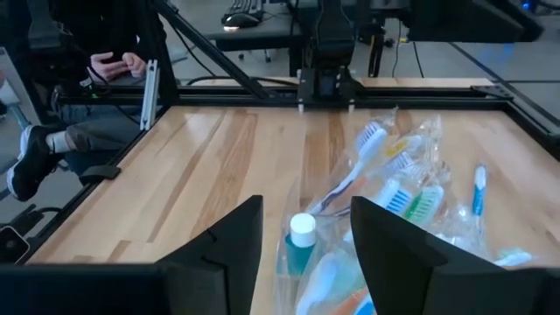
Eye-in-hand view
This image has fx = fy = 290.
- end effector tip to the white cap distance (inches): 6
- fingertips → the toothbrush located at (372, 136) (inches): 5
